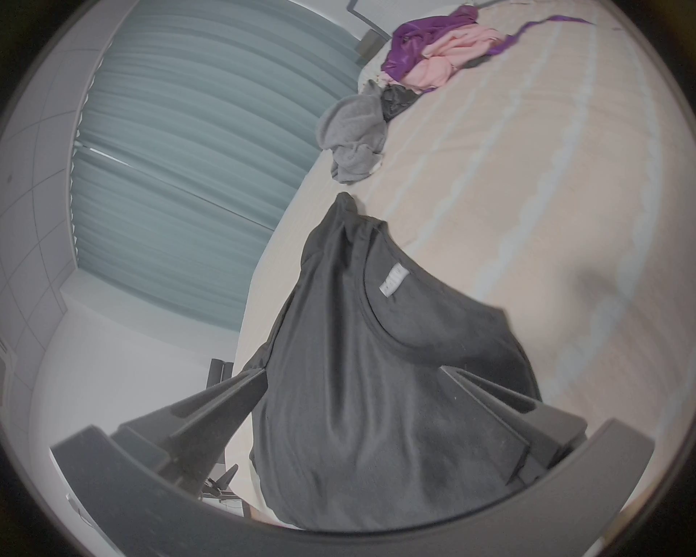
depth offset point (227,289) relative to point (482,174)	68.3 inches
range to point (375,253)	8.5 inches
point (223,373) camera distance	73.3 inches
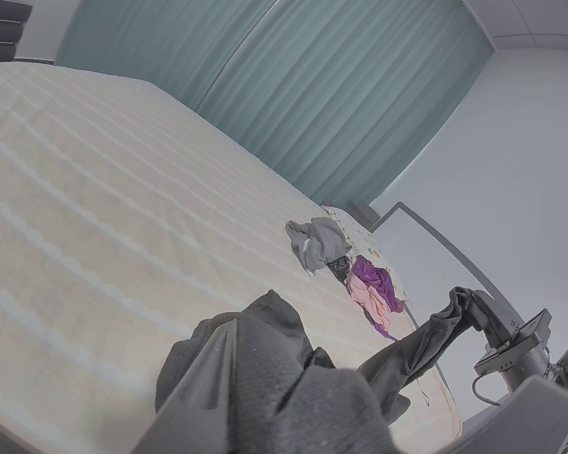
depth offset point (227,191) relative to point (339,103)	-35.6 inches
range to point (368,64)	53.1 inches
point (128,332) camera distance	6.4 inches
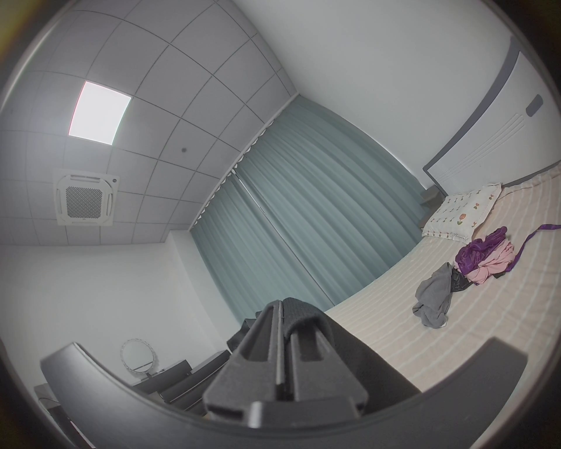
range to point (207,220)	106.9 inches
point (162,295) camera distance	79.0 inches
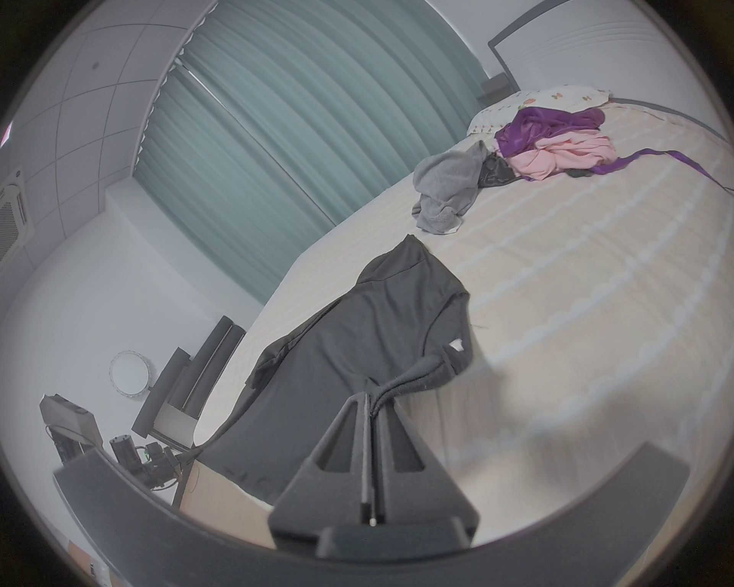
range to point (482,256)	10.6 inches
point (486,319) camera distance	8.0 inches
